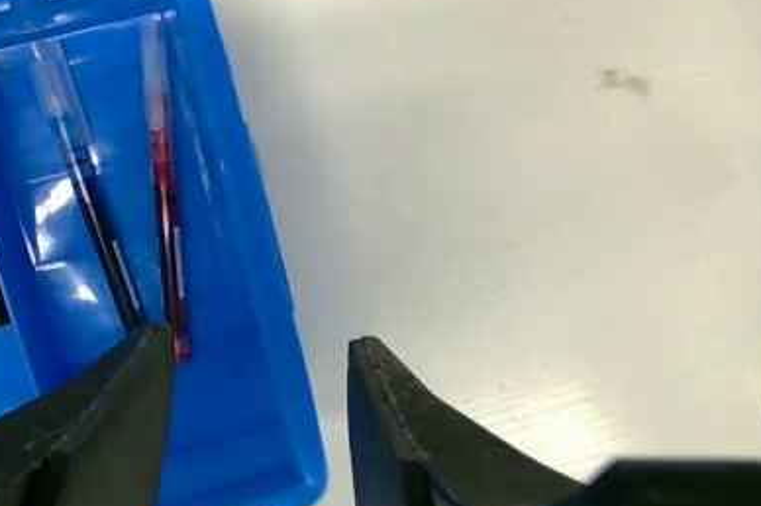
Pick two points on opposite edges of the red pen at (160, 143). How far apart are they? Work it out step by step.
Real size ≈ 14.2 cm
Edges: (150, 18), (179, 360)
Size in the image = √((179 − 150)² + (360 − 18)²) = 343 px
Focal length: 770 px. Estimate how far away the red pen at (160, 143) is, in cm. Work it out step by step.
Depth = focal length × real size / size in the image = 770 × 14.2 / 343 = 31.9 cm
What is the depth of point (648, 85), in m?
0.36
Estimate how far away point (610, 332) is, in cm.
37.2
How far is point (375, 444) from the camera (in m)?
0.10
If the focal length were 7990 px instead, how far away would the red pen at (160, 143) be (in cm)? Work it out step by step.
Depth = focal length × real size / size in the image = 7990 × 14.2 / 343 = 330.8 cm
